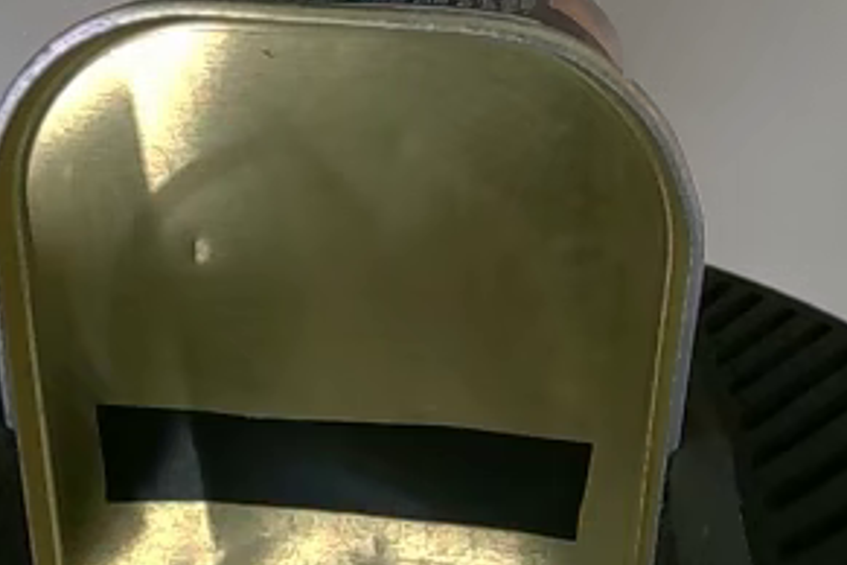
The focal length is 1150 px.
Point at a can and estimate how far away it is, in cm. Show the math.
Location: (342, 269)
Edges: (24, 457), (665, 457)
Size in pixels = 665 - 24 = 641 px
True size ~ 5.3 cm
Distance = focal length * true size / size in pixels = 1150 * 5.3 / 641 = 9.5 cm
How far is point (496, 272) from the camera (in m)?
0.09
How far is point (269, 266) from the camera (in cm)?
9.1
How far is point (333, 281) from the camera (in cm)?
9.1
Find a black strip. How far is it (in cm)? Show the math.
Location: (342, 467)
Edges: (103, 450), (584, 489)
Size in pixels = sqrt((584 - 103)**2 + (489 - 450)**2) = 483 px
True size ~ 4.0 cm
Distance = focal length * true size / size in pixels = 1150 * 4.0 / 483 = 9.5 cm
